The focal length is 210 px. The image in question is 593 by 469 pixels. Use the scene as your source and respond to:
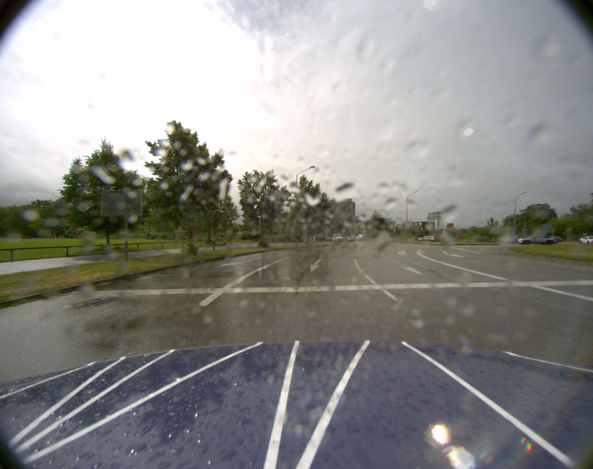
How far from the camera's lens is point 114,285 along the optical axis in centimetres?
706

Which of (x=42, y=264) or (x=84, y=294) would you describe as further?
(x=42, y=264)

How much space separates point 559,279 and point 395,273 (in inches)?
215

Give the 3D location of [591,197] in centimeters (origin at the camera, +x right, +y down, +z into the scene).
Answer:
(8863, -1181, 6271)

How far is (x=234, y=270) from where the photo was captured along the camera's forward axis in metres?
9.88

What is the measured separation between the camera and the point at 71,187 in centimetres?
1500

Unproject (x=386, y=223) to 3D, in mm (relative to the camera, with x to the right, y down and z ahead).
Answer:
(31133, -4606, 72616)

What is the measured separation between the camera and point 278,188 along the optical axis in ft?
77.6

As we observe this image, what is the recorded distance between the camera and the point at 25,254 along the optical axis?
13.8 m

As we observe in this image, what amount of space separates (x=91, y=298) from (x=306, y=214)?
27.7m

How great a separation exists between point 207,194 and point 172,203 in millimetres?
2379

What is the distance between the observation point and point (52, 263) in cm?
1118

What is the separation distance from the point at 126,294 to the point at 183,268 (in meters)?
4.62

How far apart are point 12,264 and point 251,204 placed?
15884mm

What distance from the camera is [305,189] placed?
32.2m

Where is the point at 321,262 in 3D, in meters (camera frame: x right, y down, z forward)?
(1.43, 1.56, 12.52)

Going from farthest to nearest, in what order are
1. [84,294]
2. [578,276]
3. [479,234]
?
1. [479,234]
2. [578,276]
3. [84,294]

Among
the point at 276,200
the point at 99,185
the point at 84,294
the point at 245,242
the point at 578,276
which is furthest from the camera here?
the point at 245,242

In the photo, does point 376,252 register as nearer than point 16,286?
No

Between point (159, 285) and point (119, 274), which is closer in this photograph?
point (159, 285)

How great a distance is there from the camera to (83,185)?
16159mm

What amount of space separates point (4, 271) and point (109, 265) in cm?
333

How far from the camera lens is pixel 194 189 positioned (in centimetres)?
1407
